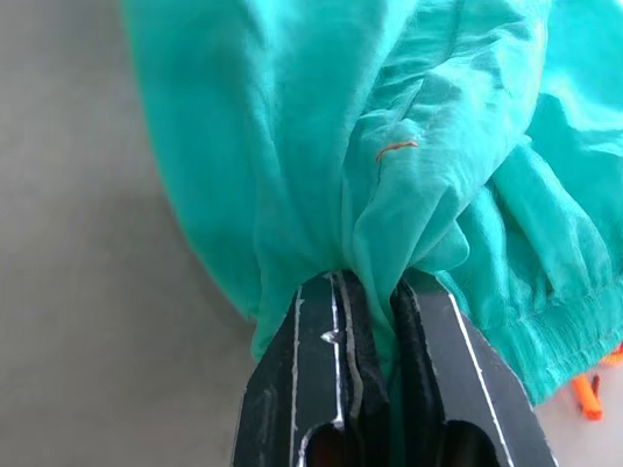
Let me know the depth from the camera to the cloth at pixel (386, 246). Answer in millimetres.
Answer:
about 78 mm
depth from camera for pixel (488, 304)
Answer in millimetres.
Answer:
about 107 mm
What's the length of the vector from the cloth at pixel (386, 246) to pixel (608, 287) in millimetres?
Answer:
about 83 mm
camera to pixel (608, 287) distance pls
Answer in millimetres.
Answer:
about 123 mm
